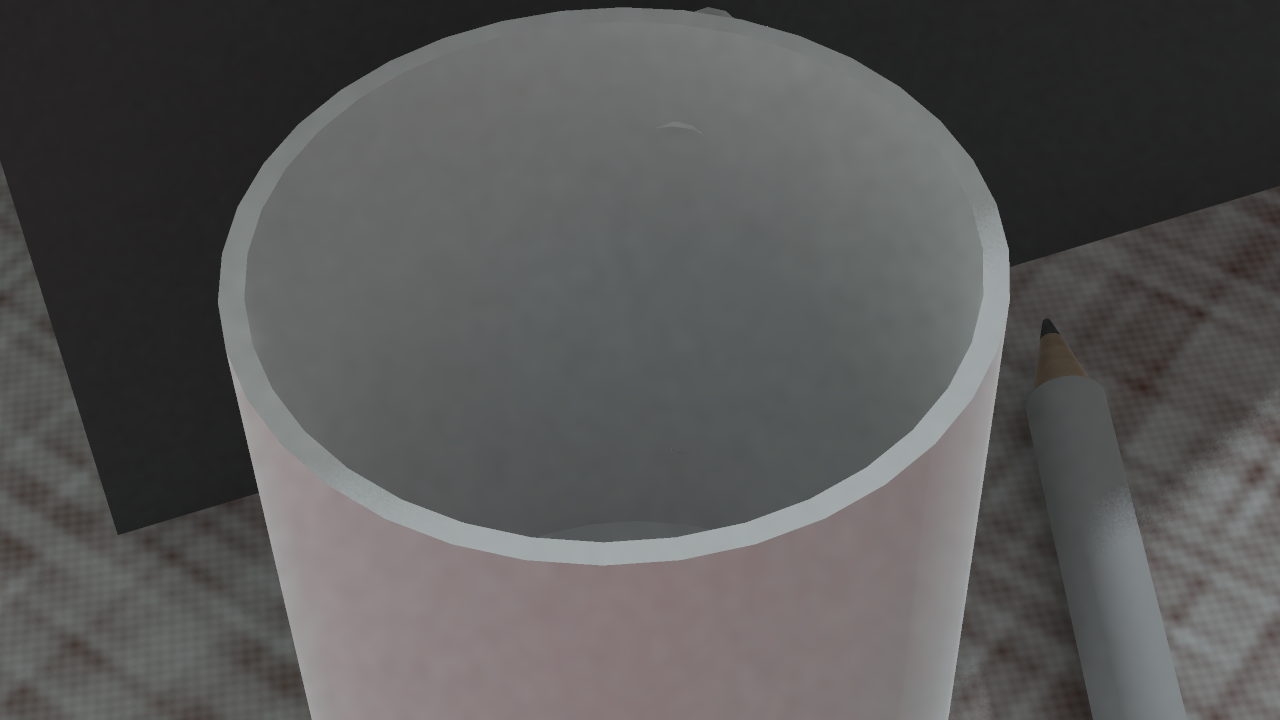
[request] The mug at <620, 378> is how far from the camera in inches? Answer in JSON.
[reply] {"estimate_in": 13.1}
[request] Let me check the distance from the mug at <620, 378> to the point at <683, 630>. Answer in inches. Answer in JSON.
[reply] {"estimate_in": 4.1}
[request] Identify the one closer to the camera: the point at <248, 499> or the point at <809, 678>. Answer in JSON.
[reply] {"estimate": "point at <809, 678>"}
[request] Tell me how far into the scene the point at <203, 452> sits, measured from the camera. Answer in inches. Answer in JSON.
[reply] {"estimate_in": 14.1}
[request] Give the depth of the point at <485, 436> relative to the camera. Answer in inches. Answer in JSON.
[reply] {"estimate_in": 13.2}
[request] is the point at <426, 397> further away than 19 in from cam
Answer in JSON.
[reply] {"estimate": false}
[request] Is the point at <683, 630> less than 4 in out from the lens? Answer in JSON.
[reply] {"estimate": false}
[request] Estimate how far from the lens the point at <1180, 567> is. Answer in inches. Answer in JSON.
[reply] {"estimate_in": 14.0}
